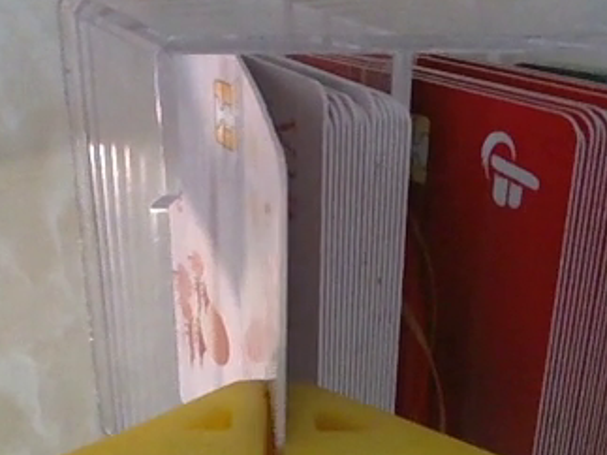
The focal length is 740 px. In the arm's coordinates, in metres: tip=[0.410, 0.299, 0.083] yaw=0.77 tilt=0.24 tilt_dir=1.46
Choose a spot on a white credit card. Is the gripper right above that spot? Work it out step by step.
White credit card: pixel (226, 230)
Where the gripper would land: (242, 312)
Error right in the image: about -0.002 m
Error up in the image: about 0.013 m
Image right, in the arm's axes = (cos(yaw), sin(yaw)) = (cos(0.77), sin(0.77)) = (0.718, 0.696)
Image up, in the arm's axes = (-sin(yaw), cos(yaw)) = (-0.696, 0.718)
Move = error right * image right + error up * image up = -0.002 * (0.718, 0.696) + 0.013 * (-0.696, 0.718) = (-0.010, 0.008) m
New position = tip + move = (0.410, 0.299) + (-0.010, 0.008) = (0.400, 0.307) m
Length of the move = sqrt((-0.010)^2 + 0.008^2) = 0.013 m
Lined up (within 0.02 m)? 0.013 < 0.02, so yes
